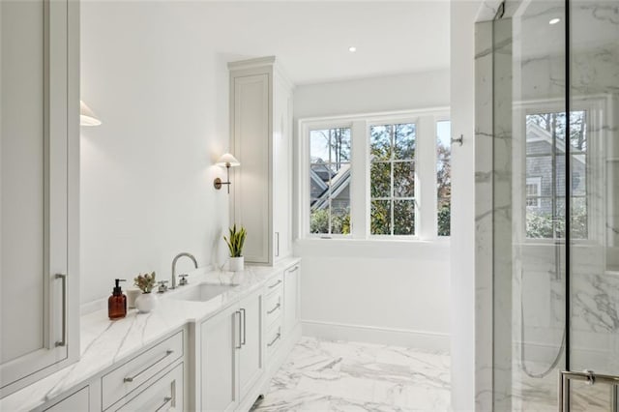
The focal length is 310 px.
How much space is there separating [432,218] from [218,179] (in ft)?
6.78

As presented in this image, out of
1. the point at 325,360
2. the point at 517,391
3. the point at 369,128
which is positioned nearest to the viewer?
the point at 517,391

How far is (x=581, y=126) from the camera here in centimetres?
89

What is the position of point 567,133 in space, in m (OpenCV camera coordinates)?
(0.79, -0.22, 0.96)

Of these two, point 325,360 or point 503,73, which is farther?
point 325,360

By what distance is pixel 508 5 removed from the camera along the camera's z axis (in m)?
1.26

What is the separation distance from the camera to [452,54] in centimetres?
187

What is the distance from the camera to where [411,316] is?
3.07m

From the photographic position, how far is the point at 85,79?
59.9 inches

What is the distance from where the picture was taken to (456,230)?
1.78m

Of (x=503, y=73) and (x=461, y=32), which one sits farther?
(x=461, y=32)

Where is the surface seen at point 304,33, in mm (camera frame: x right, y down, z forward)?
(-40, -1311, 2373)

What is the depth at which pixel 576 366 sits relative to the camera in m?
0.92

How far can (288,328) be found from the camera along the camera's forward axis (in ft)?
9.61

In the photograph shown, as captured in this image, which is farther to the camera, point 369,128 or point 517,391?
point 369,128

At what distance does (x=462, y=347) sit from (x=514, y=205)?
846 millimetres

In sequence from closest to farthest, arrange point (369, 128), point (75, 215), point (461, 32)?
point (75, 215) < point (461, 32) < point (369, 128)

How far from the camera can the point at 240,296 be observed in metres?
1.92

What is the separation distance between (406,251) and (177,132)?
2299 mm

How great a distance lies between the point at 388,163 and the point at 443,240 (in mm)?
934

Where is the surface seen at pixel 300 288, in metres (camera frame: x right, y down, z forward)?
(-0.10, 0.88, 3.34)

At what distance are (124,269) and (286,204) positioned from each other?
1.72m

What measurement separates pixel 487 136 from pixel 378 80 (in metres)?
2.07
